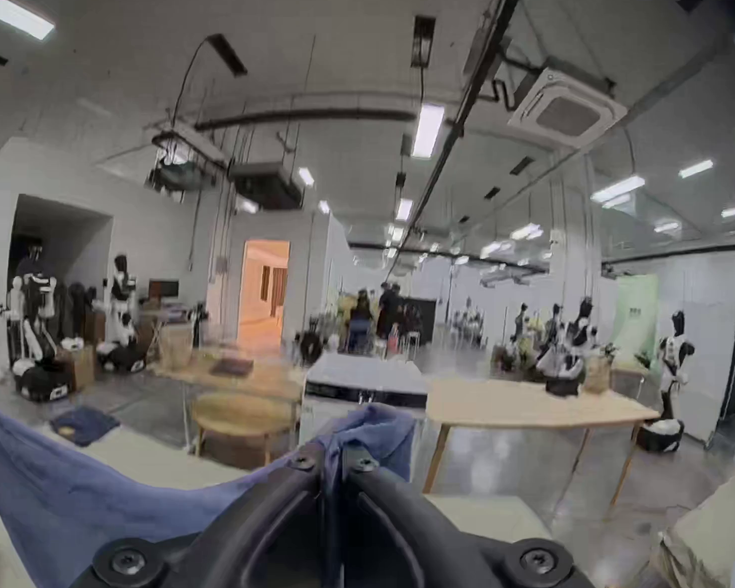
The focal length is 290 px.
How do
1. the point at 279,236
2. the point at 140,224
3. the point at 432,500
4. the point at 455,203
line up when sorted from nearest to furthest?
the point at 432,500, the point at 140,224, the point at 279,236, the point at 455,203

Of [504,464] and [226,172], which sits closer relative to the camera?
[504,464]

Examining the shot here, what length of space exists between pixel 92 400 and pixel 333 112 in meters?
4.44

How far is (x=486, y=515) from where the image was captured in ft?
2.33

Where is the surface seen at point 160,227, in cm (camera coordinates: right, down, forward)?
(-409.5, -146.1, 465.4)

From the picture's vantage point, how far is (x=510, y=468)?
1960mm

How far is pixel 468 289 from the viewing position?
764.5cm

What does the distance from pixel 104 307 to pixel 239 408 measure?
270.1 cm

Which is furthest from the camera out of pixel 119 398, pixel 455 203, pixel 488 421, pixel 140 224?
pixel 455 203

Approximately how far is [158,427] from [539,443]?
144.85 inches

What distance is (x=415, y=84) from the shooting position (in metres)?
3.51

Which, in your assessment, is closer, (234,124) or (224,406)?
(224,406)

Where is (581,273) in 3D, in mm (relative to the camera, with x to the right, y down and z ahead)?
(4620, -556, 5105)

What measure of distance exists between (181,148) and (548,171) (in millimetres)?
7305

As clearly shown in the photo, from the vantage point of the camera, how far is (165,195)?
4706 mm

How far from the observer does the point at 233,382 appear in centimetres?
134.3

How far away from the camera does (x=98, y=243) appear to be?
11.217ft

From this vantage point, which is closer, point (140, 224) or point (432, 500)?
point (432, 500)

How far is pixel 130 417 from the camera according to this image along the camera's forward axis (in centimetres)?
175.5

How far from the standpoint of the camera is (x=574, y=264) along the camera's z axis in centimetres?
517.4

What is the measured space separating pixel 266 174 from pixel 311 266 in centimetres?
225.0

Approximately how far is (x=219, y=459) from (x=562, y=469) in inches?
111.64

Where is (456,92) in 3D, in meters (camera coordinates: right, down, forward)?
(1.373, -2.943, 3.417)
